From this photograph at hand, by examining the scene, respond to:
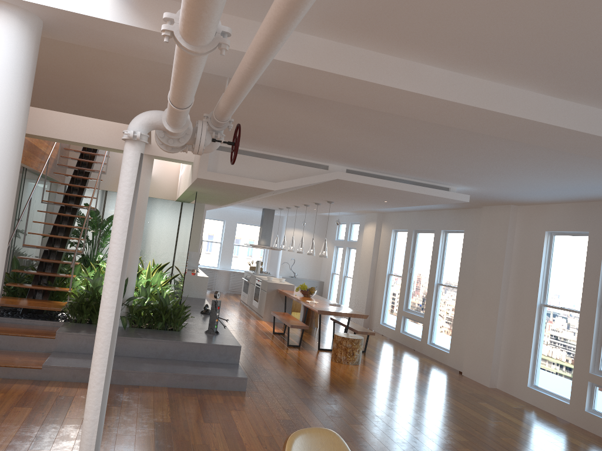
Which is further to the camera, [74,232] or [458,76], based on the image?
[74,232]

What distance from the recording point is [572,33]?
2375 mm

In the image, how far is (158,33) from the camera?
102 inches

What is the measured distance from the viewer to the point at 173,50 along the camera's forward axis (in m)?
2.81

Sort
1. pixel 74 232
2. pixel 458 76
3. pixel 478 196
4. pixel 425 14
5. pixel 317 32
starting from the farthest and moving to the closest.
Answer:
pixel 74 232
pixel 478 196
pixel 458 76
pixel 317 32
pixel 425 14

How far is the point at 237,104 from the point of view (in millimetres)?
2783

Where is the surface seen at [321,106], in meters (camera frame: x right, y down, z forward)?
(0.15, -0.87, 3.81)

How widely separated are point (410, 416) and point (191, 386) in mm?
2397

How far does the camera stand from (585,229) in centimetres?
649

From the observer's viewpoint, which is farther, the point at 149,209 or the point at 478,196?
the point at 149,209

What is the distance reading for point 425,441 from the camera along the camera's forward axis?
4.93m

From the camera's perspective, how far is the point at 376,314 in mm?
11847

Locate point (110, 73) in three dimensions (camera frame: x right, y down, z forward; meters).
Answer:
(-1.34, -1.08, 3.69)

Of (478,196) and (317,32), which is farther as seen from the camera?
(478,196)

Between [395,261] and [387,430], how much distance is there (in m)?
6.69

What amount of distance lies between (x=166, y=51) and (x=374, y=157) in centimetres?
303

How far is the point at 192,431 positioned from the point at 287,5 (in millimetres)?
3811

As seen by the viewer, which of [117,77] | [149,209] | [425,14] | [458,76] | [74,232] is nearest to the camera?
[425,14]

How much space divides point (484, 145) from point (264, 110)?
184 cm

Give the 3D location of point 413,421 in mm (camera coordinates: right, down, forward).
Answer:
(1191, 2074, 5516)

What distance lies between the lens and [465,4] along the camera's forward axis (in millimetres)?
2247

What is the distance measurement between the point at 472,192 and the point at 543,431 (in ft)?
9.95

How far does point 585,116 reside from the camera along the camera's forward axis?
3294 millimetres
